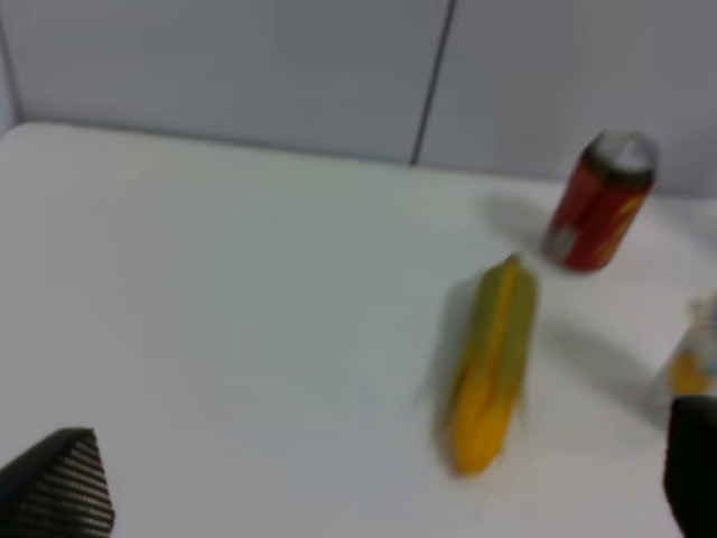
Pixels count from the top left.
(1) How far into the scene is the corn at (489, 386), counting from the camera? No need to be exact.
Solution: 41 cm.
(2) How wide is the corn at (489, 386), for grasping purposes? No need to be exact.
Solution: 4 cm.
